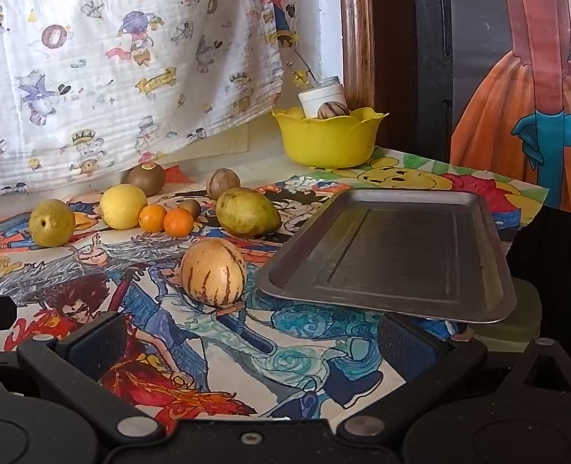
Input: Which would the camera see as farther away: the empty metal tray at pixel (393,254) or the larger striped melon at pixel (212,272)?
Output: The empty metal tray.
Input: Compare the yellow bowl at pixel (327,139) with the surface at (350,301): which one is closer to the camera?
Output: The surface at (350,301).
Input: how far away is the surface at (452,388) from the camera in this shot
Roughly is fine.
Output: 7 cm.
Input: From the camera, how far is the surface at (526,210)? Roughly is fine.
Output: 49 cm.
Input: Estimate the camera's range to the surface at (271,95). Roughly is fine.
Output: 71 cm.
